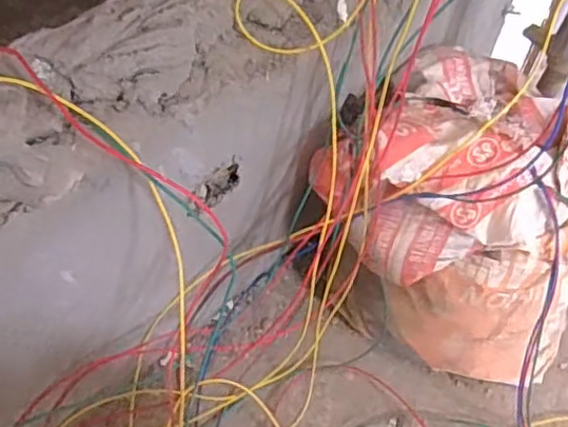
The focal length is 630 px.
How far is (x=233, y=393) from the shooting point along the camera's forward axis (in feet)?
2.938

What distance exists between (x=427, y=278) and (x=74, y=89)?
1.617 feet

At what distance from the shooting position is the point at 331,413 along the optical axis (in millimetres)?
936

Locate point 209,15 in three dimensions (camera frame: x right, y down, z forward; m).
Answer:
(-0.075, -0.198, 0.630)

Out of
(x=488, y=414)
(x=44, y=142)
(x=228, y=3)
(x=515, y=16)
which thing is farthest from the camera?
(x=515, y=16)

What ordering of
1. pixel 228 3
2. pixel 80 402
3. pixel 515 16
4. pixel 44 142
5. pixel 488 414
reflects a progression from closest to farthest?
pixel 44 142, pixel 228 3, pixel 80 402, pixel 488 414, pixel 515 16

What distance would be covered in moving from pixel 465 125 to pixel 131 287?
0.447m

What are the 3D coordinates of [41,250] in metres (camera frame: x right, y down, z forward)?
(-0.228, 0.035, 0.595)

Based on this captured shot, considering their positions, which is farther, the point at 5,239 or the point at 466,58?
the point at 466,58

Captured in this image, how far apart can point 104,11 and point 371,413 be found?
2.175ft

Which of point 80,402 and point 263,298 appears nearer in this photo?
point 80,402

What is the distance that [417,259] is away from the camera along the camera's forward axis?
2.609 feet

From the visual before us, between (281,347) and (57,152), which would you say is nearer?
(57,152)

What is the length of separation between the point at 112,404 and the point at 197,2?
1.892 feet

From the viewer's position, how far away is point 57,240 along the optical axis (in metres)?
0.603

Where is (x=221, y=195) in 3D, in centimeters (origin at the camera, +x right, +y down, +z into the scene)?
(-7.7, -2.2, 78.3)

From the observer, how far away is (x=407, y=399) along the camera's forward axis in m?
0.949

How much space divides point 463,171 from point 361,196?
12.3 centimetres

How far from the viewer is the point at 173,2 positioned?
2.023 ft

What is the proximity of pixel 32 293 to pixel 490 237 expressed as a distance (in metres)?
0.518

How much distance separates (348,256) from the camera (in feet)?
2.877

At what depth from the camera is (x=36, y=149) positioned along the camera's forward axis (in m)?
0.537

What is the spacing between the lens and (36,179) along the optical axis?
1.710ft
